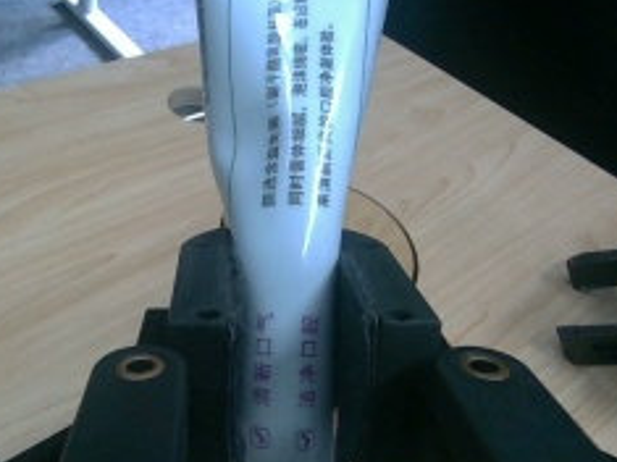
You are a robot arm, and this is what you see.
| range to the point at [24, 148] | 14.6 inches |
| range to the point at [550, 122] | 51.6 inches |
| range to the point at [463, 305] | 14.4 inches |
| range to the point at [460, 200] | 17.3 inches |
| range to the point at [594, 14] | 46.7 inches |
